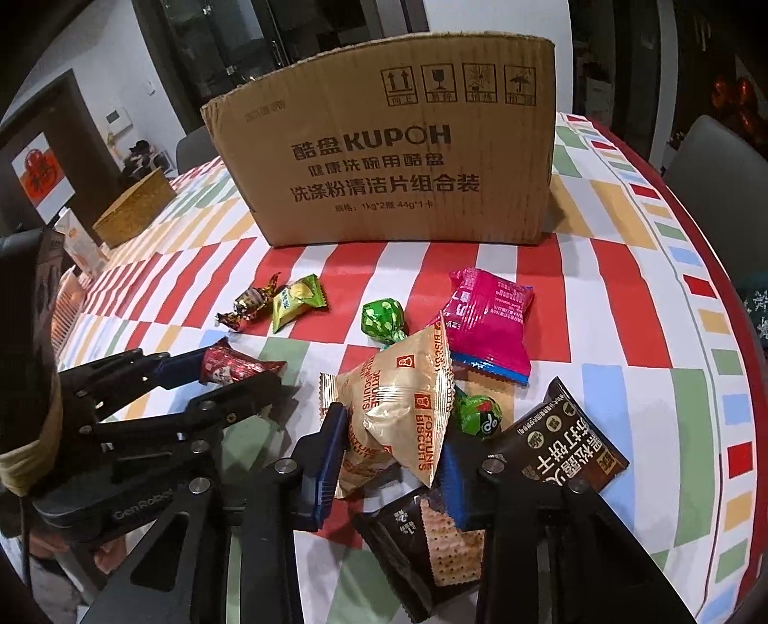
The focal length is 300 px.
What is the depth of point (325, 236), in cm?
23.4
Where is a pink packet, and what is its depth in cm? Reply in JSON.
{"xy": [487, 319], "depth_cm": 13.8}
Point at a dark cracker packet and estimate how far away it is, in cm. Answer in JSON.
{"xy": [432, 538], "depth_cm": 9.9}
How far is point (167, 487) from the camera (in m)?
0.07
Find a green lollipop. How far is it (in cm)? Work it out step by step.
Position in the image: (382, 319)
Endpoints: (361, 328), (404, 318)
Span in the image = sqrt((404 - 361)^2 + (328 - 318)^2) = 44 px
True span: about 2.5 cm
Depth = focal length * true span / span in the image = 300 * 2.5 / 44 = 17.0 cm
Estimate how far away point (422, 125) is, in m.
0.14
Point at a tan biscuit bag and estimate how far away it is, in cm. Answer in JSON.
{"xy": [401, 408], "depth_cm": 9.9}
